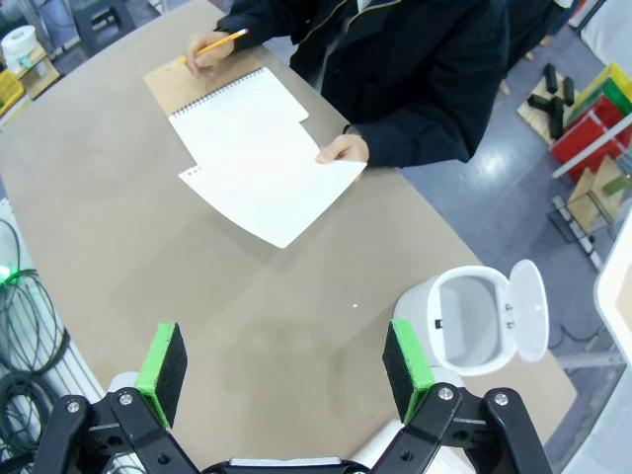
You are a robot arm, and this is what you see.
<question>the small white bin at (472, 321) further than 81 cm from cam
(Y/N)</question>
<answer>N.</answer>
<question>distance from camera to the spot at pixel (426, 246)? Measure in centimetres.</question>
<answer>Approx. 56 cm.</answer>
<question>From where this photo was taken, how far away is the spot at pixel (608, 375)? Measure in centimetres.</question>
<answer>Approx. 144 cm.</answer>
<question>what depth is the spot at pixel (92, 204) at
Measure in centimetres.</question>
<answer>Approx. 53 cm.</answer>
